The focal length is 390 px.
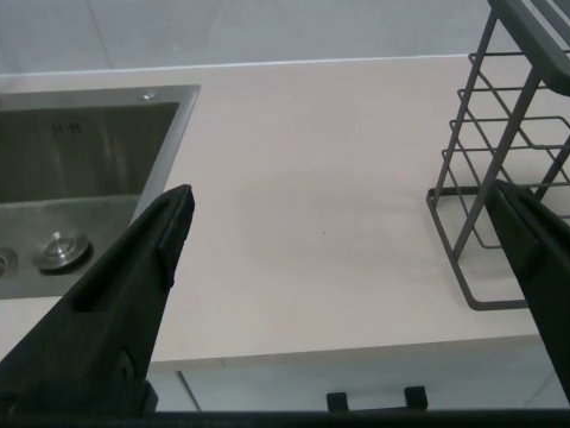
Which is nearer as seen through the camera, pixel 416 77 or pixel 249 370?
pixel 249 370

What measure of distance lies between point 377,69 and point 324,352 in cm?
53.2

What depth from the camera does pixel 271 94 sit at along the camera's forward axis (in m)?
0.62

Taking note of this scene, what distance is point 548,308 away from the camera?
9.2 cm

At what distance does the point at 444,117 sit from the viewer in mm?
544

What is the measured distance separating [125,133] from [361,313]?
48.3 cm

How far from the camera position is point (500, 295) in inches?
12.81

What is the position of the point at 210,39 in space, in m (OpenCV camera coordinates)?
(-0.127, -0.301, 0.691)

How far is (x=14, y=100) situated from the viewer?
63.9 centimetres

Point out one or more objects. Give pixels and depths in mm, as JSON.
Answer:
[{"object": "sink", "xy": [55, 155], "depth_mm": 647}]

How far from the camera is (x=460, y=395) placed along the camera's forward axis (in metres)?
0.40

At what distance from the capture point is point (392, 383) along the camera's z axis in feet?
1.23

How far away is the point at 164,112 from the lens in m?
0.61

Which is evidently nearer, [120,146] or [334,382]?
[334,382]

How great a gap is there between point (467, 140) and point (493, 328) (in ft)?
0.94

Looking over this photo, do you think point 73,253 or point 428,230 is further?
point 73,253

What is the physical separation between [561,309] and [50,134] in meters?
0.71

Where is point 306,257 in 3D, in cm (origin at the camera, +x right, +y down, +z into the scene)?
(2.1, 4.2, 37.2)
